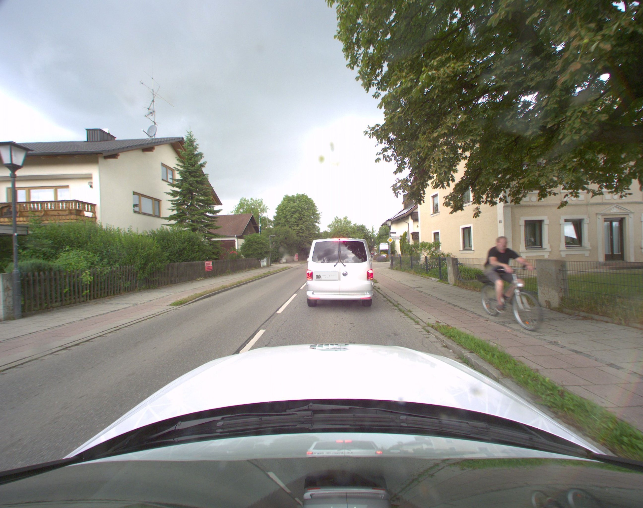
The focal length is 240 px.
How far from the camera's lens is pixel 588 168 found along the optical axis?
6.51 m

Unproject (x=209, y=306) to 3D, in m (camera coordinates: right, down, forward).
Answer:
(-3.50, 1.61, 7.25)

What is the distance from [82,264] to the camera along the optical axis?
7.60 m

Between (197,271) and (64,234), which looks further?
(197,271)

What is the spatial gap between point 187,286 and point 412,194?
10544mm

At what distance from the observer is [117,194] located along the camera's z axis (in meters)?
14.0

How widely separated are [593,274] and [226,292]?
1535cm

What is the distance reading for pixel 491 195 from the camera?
783 cm

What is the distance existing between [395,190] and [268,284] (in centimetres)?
810

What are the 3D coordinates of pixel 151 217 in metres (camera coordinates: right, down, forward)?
(-11.97, -2.40, 16.55)

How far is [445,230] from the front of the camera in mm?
16825

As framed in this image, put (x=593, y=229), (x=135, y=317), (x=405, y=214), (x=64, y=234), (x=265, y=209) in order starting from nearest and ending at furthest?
(x=135, y=317)
(x=64, y=234)
(x=593, y=229)
(x=405, y=214)
(x=265, y=209)

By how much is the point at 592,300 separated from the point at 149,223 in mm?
21019

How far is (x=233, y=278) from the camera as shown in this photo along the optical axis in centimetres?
1485

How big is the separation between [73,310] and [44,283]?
991mm

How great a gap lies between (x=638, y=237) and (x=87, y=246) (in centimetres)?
2500

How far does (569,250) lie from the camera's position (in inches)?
459

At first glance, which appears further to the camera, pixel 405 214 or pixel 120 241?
pixel 405 214

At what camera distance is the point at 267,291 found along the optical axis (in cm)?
1007

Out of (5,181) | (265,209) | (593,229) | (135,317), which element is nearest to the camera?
(135,317)

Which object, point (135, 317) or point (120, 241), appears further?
point (120, 241)

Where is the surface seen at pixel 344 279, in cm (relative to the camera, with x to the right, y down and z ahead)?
(49, 69, 630)

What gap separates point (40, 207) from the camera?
1181 centimetres
